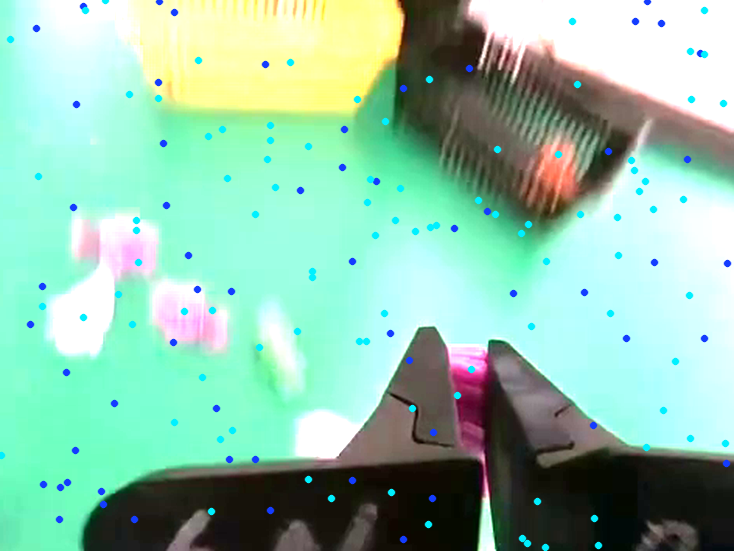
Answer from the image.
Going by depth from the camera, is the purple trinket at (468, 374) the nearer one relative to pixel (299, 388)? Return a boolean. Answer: True
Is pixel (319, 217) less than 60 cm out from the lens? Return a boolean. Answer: True
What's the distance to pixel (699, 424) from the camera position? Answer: About 28.1 cm.
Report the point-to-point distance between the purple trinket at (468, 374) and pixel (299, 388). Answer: About 16.1 cm.
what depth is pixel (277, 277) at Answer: About 26.8 cm.
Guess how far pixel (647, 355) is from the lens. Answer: About 30.1 cm.
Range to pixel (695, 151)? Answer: About 43.7 cm.
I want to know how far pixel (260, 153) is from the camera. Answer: About 31.3 cm.
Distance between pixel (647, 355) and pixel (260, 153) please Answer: About 27.1 cm.
